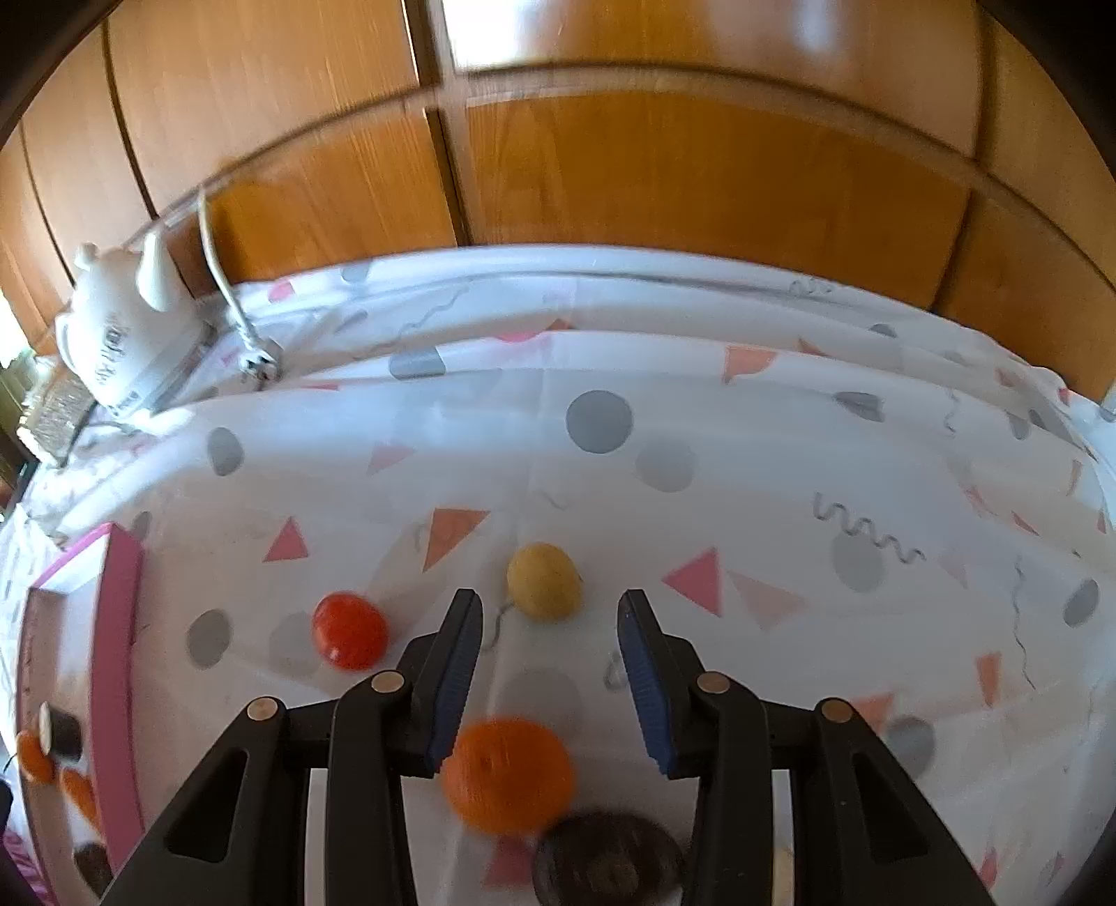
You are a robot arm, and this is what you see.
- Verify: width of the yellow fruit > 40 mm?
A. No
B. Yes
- A.
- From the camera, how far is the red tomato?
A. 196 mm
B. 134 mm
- B.
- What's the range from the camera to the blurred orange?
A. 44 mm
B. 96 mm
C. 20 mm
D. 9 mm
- B.
